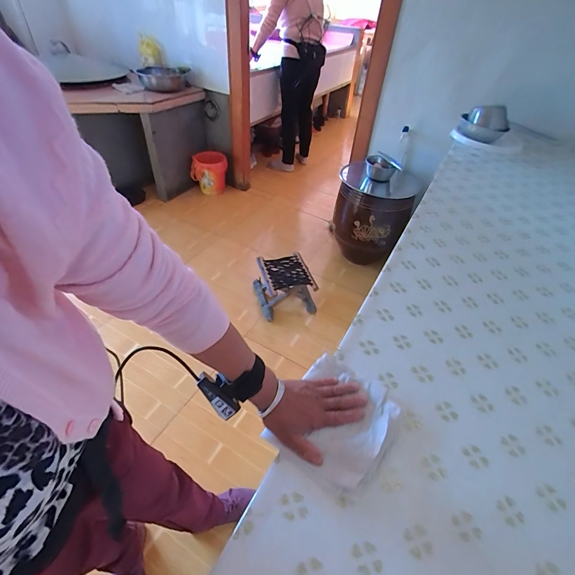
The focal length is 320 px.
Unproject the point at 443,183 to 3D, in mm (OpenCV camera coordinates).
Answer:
(553, -368, 1143)

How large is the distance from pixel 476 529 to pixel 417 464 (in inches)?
3.59

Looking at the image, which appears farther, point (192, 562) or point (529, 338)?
point (192, 562)

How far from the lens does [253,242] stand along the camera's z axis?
215.3 cm

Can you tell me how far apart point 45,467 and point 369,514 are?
36.3cm

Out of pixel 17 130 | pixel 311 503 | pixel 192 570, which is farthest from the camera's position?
pixel 192 570

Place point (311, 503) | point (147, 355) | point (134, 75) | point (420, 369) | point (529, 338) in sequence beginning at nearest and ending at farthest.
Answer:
point (311, 503) → point (420, 369) → point (529, 338) → point (147, 355) → point (134, 75)

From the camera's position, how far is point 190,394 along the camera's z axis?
1.309 meters

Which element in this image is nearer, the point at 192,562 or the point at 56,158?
the point at 56,158

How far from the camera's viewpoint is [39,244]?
171 mm

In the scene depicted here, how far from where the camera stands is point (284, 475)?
431 mm

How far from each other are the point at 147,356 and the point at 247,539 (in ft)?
3.772

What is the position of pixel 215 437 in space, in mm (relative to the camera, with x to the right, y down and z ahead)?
(-273, 566, 1217)

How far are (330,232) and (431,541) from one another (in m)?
1.963

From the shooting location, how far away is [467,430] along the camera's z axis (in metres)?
0.496

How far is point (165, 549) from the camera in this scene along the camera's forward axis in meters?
0.973

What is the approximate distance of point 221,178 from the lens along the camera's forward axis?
2480 millimetres

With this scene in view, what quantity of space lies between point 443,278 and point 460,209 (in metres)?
0.371

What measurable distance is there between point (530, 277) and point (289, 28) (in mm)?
2395

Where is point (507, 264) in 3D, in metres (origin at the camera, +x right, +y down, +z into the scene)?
(0.551, -0.058, 0.809)

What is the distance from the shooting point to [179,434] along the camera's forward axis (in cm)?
123.0

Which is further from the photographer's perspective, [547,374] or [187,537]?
[187,537]

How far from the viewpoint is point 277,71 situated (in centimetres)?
248.3
